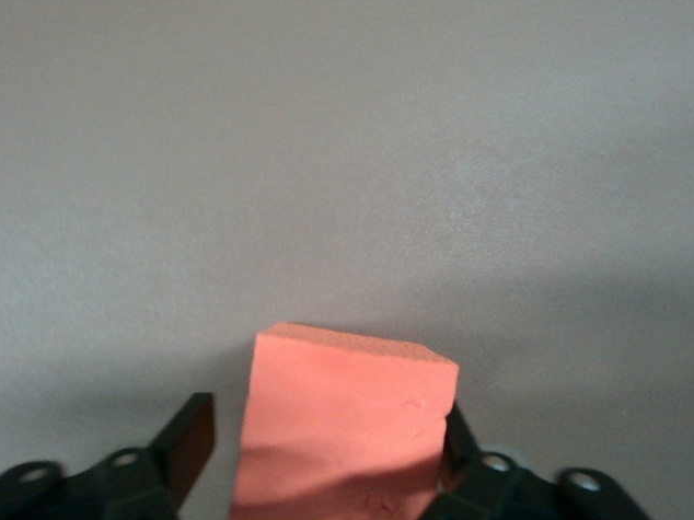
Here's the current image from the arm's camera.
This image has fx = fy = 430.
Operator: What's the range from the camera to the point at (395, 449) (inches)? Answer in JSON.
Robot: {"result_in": 4.4}
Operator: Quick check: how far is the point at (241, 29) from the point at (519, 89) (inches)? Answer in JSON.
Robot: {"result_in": 4.9}
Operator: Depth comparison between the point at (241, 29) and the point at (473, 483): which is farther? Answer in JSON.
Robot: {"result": "point at (241, 29)"}
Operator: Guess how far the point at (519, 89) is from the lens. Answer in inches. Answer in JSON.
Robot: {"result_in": 7.3}
